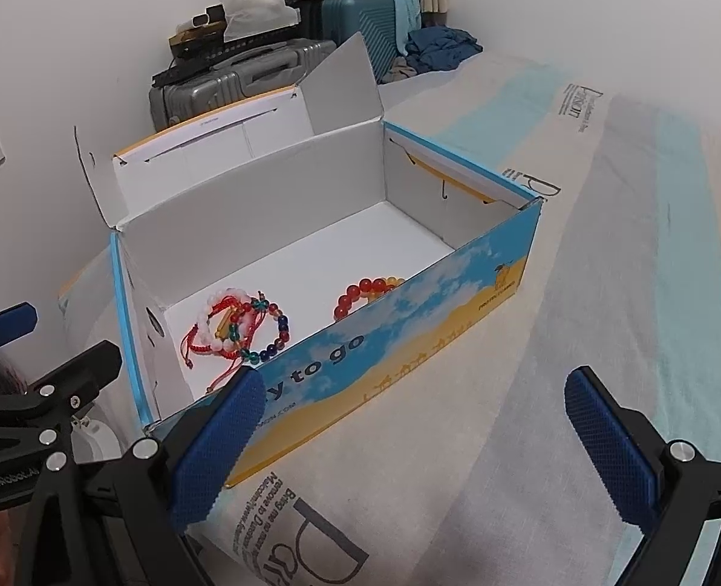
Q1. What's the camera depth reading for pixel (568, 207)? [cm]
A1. About 49.1 centimetres.

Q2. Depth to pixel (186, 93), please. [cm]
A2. Looks like 60.8 centimetres.

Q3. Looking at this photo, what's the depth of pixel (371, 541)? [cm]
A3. It's roughly 22.5 centimetres from the lens.

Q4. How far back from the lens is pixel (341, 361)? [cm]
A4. The depth is 24.5 centimetres.

